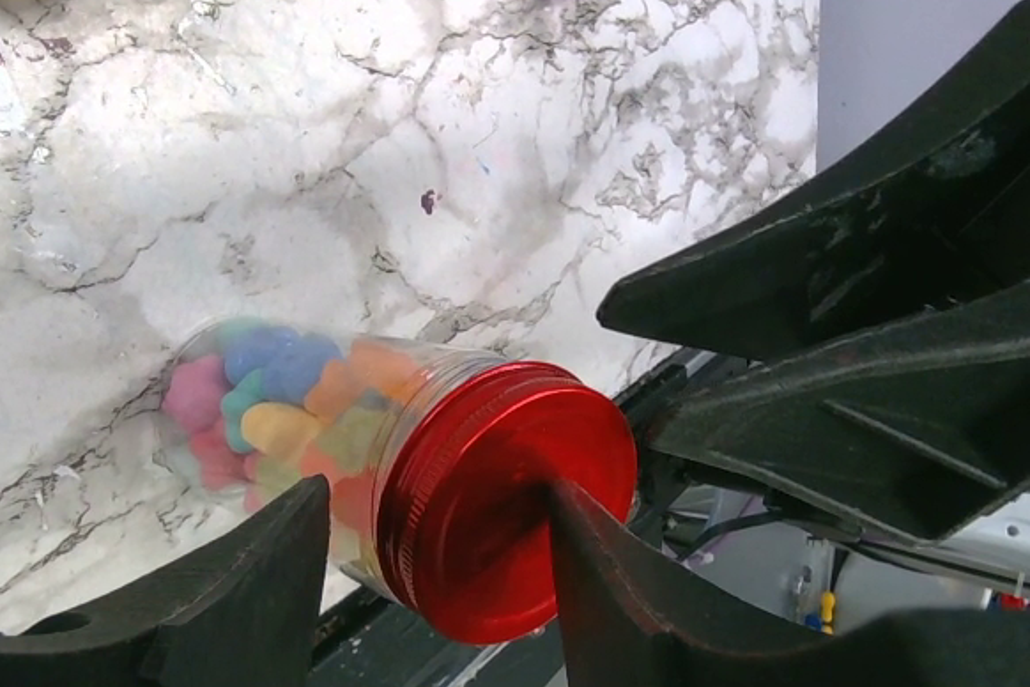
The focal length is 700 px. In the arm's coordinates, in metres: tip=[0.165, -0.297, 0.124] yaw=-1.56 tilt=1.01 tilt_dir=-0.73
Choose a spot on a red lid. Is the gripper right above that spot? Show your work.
Red lid: pixel (466, 514)
Going straight down, the gripper lands at: (438, 494)
Offset right in the image: about -0.005 m, ignoring height (the point only appears right of the landing spot because of the viewpoint)
Offset up in the image: about 0.000 m
Image right, in the arm's axes = (cos(yaw), sin(yaw)) = (cos(-1.56), sin(-1.56)) = (0.011, -1.000)
Image up, in the arm's axes = (-sin(yaw), cos(yaw)) = (1.000, 0.011)
Move = offset right * image right + offset up * image up = -0.005 * (0.011, -1.000) + 0.000 * (1.000, 0.011) = (0.000, 0.005) m
Target = tip + move = (0.165, -0.297) + (0.000, 0.005) = (0.165, -0.292) m
Distance to move = sqrt(0.000^2 + 0.005^2) = 0.005 m
Lined up (within 0.02 m)? 0.005 < 0.02, so yes
